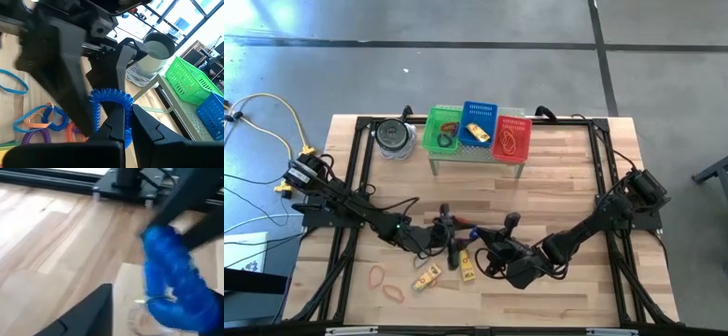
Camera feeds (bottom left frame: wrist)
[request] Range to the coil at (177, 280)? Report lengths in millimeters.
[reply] 80 millimeters
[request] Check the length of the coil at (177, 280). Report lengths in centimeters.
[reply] 3.4 centimeters
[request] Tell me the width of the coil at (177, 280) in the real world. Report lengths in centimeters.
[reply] 1.9 centimeters
